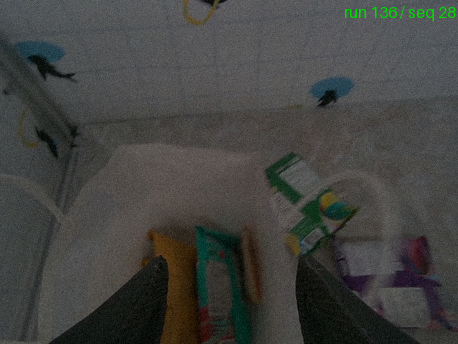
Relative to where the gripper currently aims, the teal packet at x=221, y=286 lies 1 centimeter to the left and 17 centimeters down.
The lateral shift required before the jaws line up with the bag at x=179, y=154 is 4 centimeters to the left.
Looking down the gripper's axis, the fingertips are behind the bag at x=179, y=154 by 14 centimeters.
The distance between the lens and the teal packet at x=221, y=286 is 30 centimeters.
